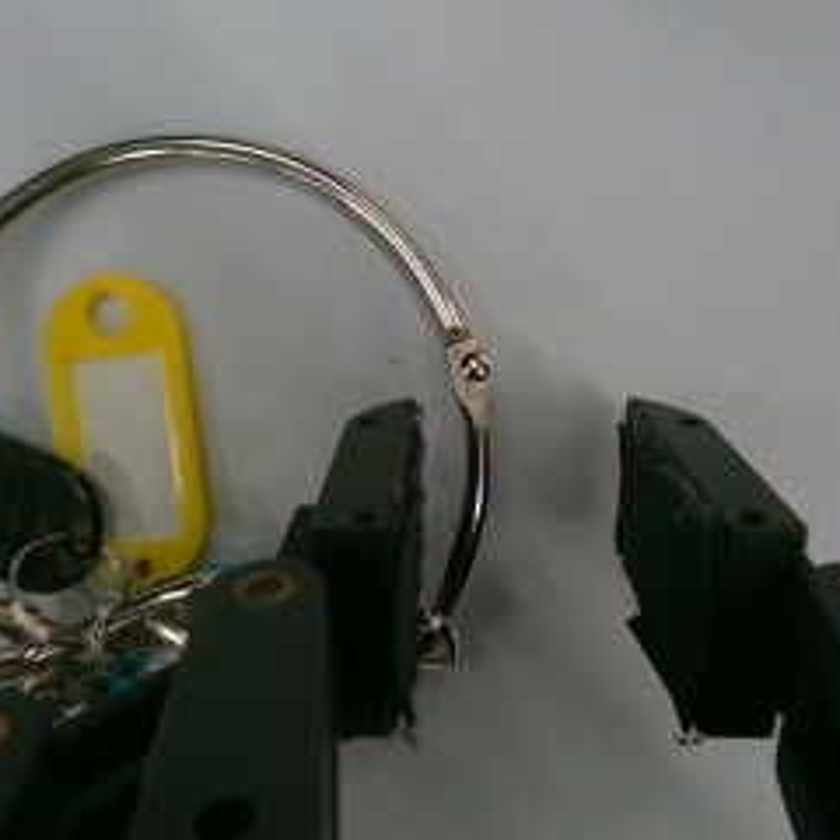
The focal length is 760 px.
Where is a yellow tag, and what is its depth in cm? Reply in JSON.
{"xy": [110, 337], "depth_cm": 11.9}
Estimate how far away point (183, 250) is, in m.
0.118
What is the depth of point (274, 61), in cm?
11.3
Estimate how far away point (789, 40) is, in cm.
11.0
